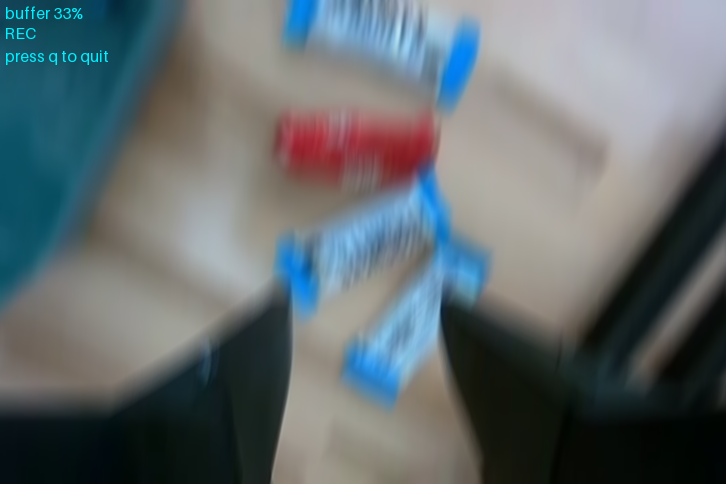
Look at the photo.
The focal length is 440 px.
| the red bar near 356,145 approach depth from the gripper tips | 11.8 centimeters. |
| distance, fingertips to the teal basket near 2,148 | 22.1 centimeters. |
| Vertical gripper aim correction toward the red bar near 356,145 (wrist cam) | Up. |
